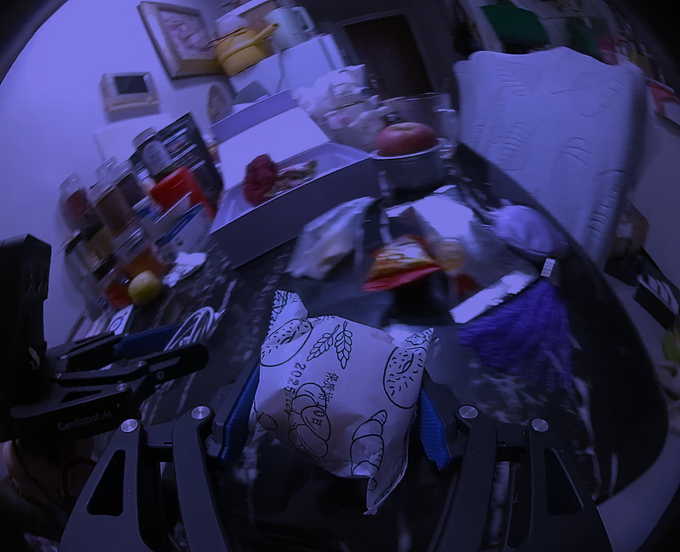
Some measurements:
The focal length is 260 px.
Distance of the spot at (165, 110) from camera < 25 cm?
nope

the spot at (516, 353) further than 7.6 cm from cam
yep

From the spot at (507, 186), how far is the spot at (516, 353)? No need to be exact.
23 cm

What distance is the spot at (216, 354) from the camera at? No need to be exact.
22 cm

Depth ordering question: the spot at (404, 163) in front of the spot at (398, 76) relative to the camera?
yep

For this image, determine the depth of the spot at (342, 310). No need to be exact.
20 cm

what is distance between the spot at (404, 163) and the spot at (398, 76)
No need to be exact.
381 cm

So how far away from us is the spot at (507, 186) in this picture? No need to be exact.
25 cm

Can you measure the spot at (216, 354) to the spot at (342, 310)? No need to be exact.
12 cm

